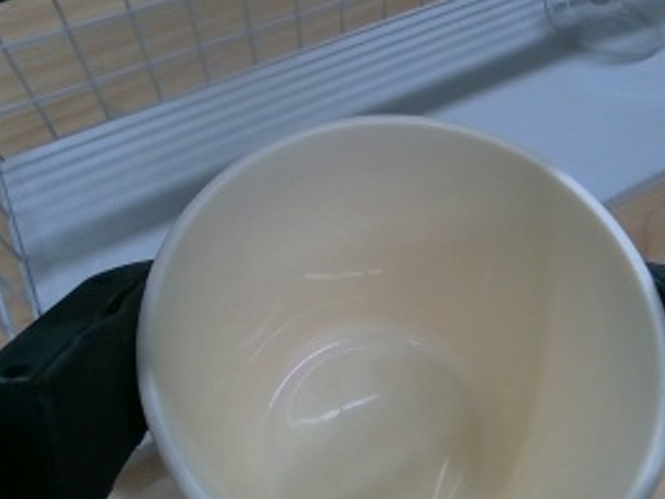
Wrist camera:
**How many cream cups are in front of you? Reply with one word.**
One

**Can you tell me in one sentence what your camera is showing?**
A round cream-colored cup with an empty inside sits between dark gripper fingers, with a white ridged tray, a wire grid and a clear object behind it on a wood-toned surface.

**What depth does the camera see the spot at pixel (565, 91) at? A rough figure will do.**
26 centimeters.

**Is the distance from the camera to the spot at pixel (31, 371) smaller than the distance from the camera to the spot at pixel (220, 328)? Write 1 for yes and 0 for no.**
1

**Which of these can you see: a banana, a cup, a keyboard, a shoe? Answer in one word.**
Cup

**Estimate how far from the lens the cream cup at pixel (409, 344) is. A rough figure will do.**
12 centimeters.

